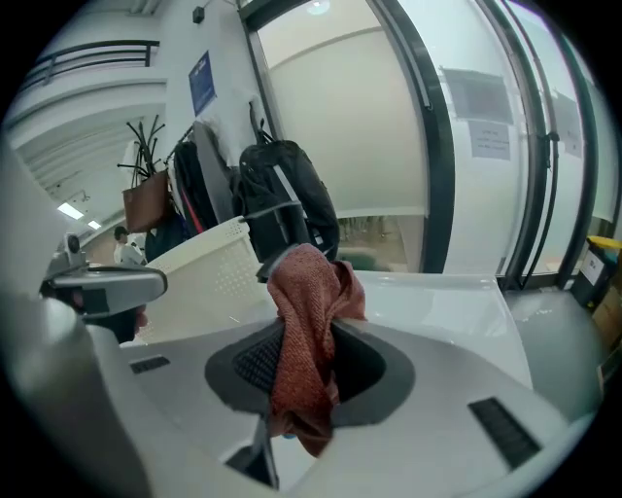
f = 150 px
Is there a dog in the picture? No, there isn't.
Can you tell how much farther the camera is from the spot at pixel (x=191, y=149) than from the spot at pixel (x=330, y=357)? Roughly is fine. Tell me briefly. The gap is 0.42 m.
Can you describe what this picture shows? A gripper holds a reddish-brown cloth near a white surface and a cream-colored basket, with a black backpack and hanging clothes behind them.
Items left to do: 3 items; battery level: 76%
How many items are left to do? 3 items
What's the 3D distance the spot at pixel (x=435, y=254) to the red towel at (x=306, y=312)? Roughly is fine. Tell me briefly. Somewhere around 1.12 m.
Distance of the spot at pixel (x=186, y=164) relative to the spot at pixel (x=191, y=149)? Roughly is fine. Tell me briefly. Looks like 0.08 m.
If you measured from the camera, how much farther would the spot at pixel (x=312, y=231) be than the red towel at (x=306, y=312)? Roughly is fine. Tell me briefly. The spot at pixel (x=312, y=231) is farther by 0.47 m.
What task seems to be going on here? Picking up or moving a cloth
